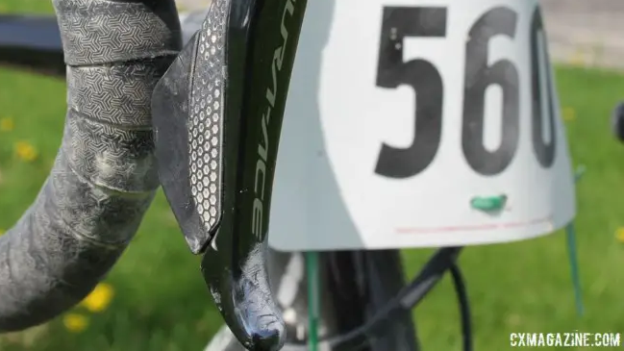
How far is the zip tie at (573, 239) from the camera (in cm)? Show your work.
Edge pixels: (580, 165), (577, 314)
True span ≈ 5.8 cm
Span in the image = √((580 − 577)² + (314 − 165)²) = 149 px
Focal length ≈ 2500 px
Depth = focal length × true span ÷ span in the image = 2500 × 5.8 ÷ 149 = 97.3 cm
